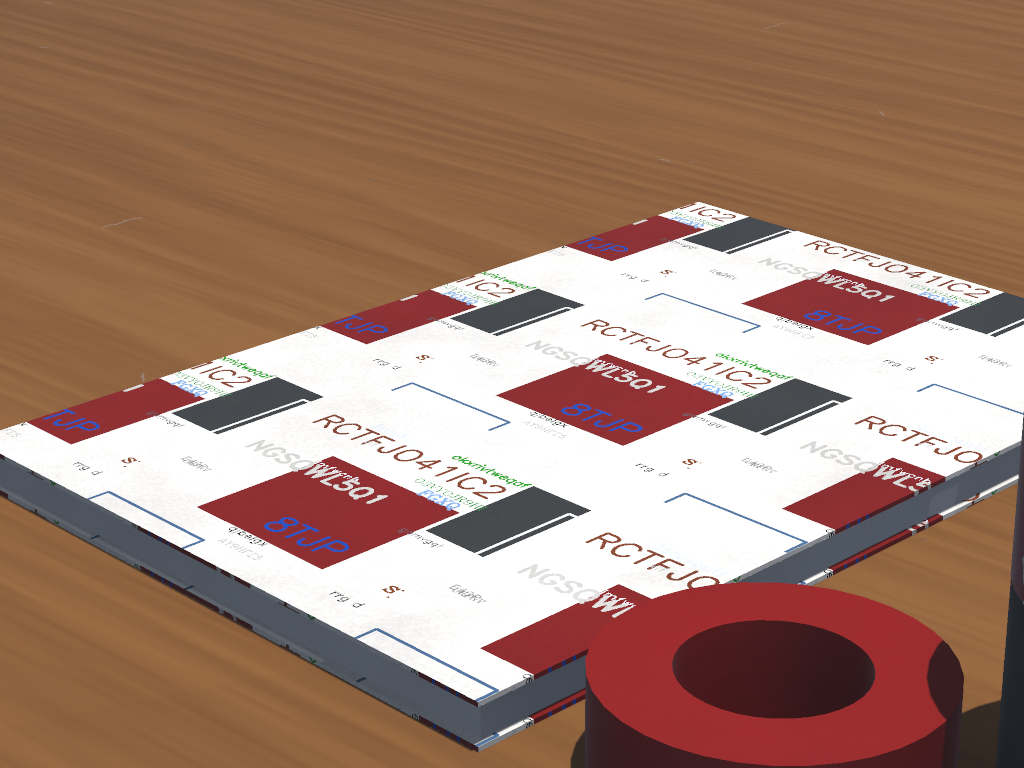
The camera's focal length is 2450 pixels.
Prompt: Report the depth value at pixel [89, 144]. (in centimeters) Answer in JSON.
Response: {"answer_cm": 72.0}

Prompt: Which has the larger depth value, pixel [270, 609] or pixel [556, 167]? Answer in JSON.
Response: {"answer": "pixel [556, 167]"}

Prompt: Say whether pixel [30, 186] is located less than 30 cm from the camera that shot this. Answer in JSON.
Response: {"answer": false}

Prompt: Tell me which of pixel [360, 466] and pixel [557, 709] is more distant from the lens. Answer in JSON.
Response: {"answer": "pixel [360, 466]"}

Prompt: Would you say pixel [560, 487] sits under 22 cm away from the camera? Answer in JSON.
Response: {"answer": false}

